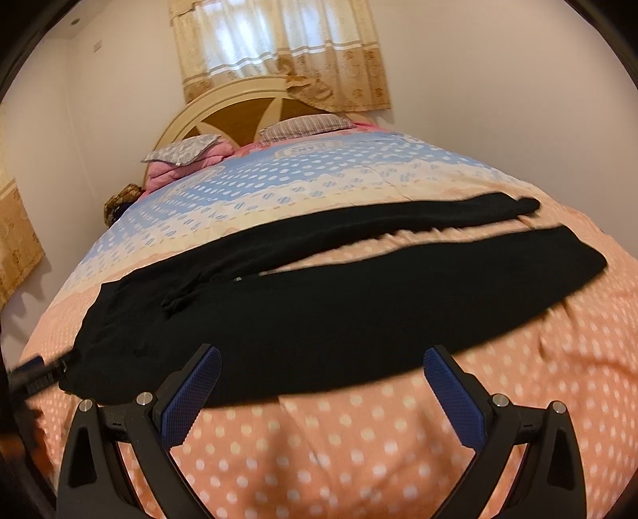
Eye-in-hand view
At what distance from the camera does point x=131, y=194 appear, in inches? A rough figure will do. Answer: 52 in
What's the camera depth reading for point x=419, y=80, in inches? A rough figure will do. Answer: 55 in
Is the distance from the camera to point x=174, y=171 greater than the distance to point x=382, y=430? Yes or no? Answer: yes
please estimate depth for point x=273, y=444
Use inches. A rough figure will do. Answer: 6 in
Which one is more in the foreground, point x=261, y=161 or point x=333, y=135? Answer: point x=261, y=161
I need the actual distance from point x=131, y=194 to point x=382, y=430, not the on-screen one. Use inches. A rough figure will do. Answer: 78 in
What is the direct line distance between point x=333, y=135 and point x=419, y=80, in inches? A rough figure will do. Answer: 44 in
